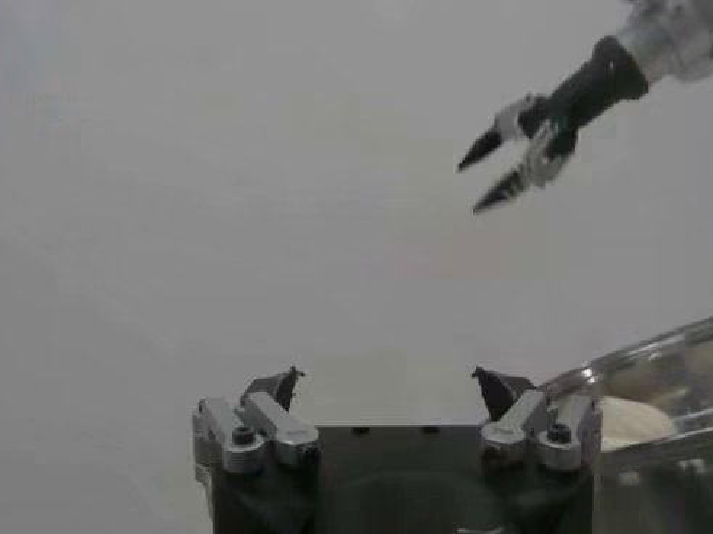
**Question:** From this vantage point, how far off is the point at <29, 372>? No need to be exact. Write numbers in words.
**Answer:** Sixty-two centimetres

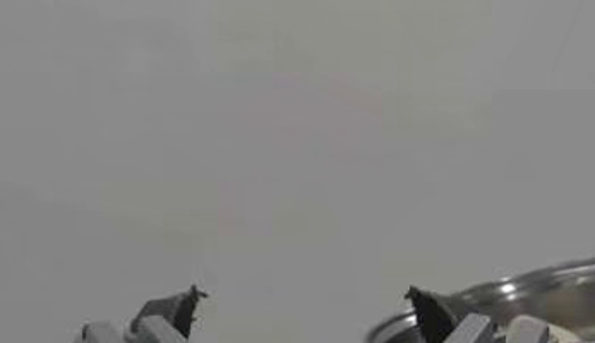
**Question:** From this vantage point, how far off is the point at <414, 276>? No need to be exact. Write numbers in words.
**Answer:** Seventy-one centimetres

